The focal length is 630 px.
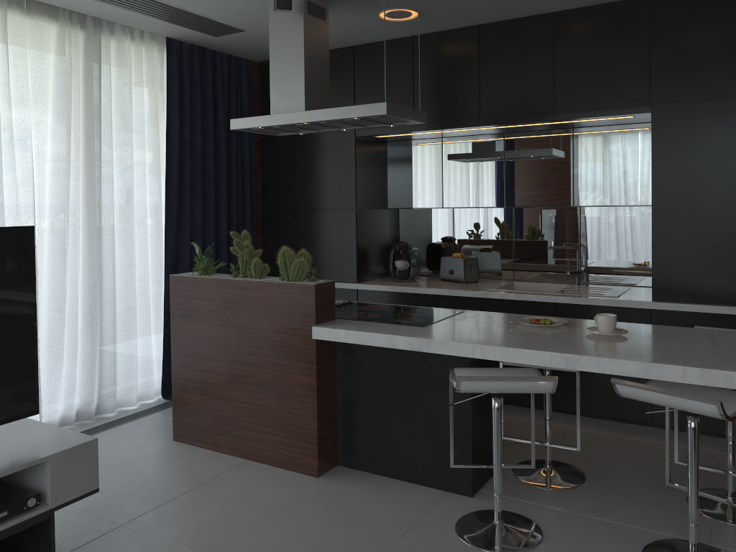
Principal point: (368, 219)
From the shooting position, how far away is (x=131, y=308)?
4.27 meters

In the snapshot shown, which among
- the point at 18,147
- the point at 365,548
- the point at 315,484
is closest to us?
the point at 365,548

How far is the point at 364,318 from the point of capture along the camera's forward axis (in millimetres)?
3278

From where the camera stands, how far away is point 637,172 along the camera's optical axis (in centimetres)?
420

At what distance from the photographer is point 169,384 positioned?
4546 mm

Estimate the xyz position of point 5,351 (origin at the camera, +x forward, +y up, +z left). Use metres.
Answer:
(2.26, -0.47, 1.29)

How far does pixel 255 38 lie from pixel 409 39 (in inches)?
43.2

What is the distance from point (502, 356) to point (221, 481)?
1.56 m

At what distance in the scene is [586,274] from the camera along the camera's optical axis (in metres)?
4.58

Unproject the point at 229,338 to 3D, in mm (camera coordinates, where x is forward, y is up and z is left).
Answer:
(3431, -642, 748)

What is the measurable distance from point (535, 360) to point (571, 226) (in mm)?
2301

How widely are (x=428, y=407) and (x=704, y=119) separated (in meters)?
2.24

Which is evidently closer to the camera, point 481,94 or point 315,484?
point 315,484

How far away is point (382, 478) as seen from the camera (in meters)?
3.14

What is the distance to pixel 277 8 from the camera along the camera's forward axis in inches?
134

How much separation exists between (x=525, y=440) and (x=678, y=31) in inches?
96.0

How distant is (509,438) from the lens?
9.97 ft

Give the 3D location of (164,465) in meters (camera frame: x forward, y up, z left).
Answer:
(3.33, -1.29, 1.07)

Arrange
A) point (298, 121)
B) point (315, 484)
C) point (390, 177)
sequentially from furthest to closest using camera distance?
point (390, 177) → point (298, 121) → point (315, 484)

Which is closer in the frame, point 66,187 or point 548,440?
point 548,440

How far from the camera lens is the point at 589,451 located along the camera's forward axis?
3.43m

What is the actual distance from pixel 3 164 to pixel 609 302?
3.62 metres
